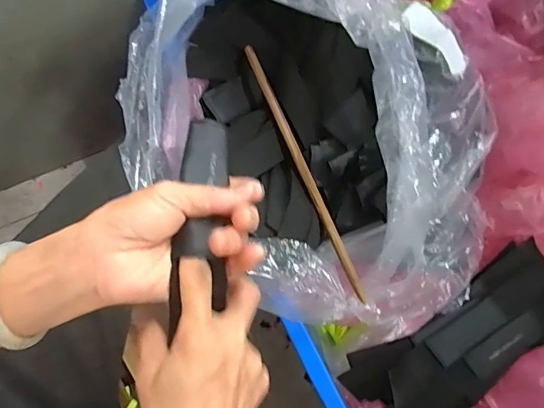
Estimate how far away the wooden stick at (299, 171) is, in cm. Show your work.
Endpoints: (246, 45), (363, 302)
Physical span ~ 34.2 cm
Span in the image = sqrt((363 - 246)**2 + (302 - 45)**2) = 282 px
Focal length ~ 440 px
Depth = focal length * physical span / span in the image = 440 * 34.2 / 282 = 53.4 cm
